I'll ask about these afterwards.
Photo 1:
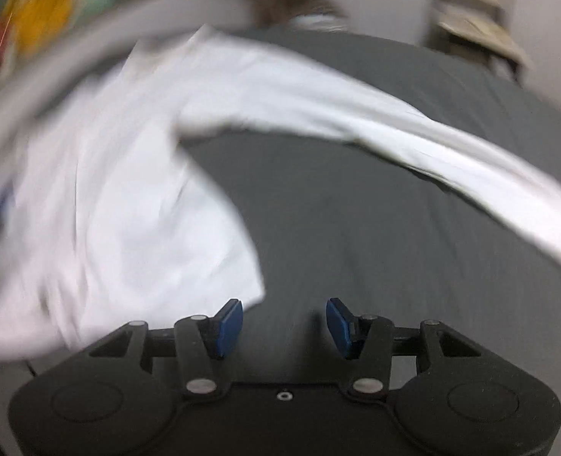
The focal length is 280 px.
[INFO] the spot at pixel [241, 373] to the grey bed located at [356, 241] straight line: 14 centimetres
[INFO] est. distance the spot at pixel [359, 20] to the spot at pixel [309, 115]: 145 centimetres
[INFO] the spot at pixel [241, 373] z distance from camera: 18 centimetres
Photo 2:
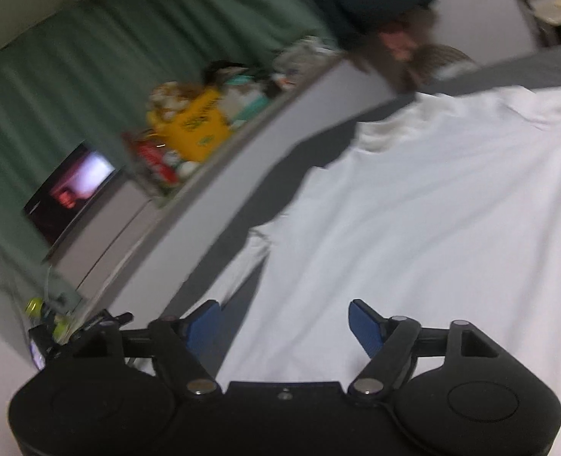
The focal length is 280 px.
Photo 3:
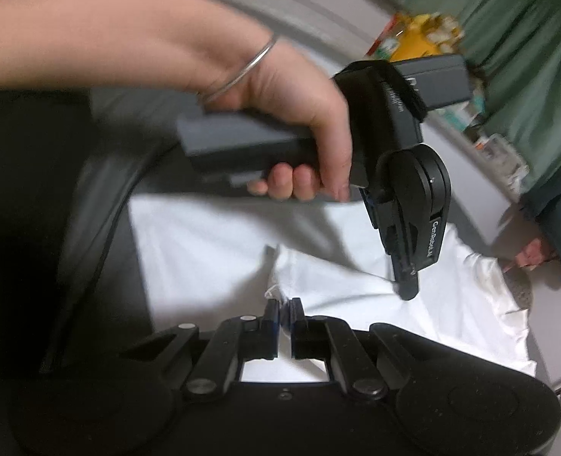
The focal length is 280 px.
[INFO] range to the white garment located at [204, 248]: 20 centimetres
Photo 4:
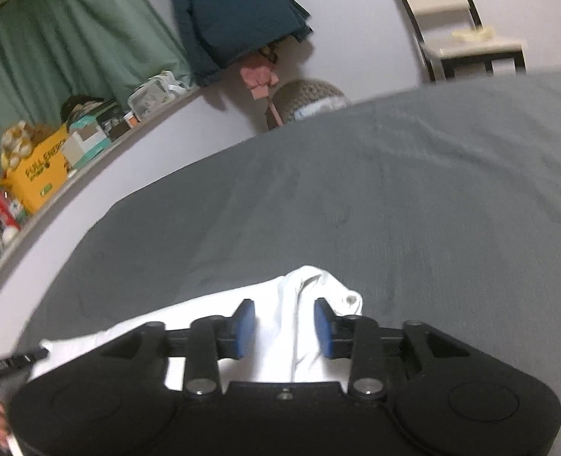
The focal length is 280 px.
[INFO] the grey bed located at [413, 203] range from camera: 19 centimetres
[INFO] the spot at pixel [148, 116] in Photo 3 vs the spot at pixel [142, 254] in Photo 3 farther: the spot at pixel [148, 116] in Photo 3
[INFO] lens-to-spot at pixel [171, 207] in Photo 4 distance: 42 centimetres
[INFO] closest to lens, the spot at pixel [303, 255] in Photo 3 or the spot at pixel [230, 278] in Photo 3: the spot at pixel [230, 278] in Photo 3
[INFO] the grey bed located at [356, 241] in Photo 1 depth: 24 centimetres
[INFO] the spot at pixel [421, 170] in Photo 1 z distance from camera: 28 centimetres
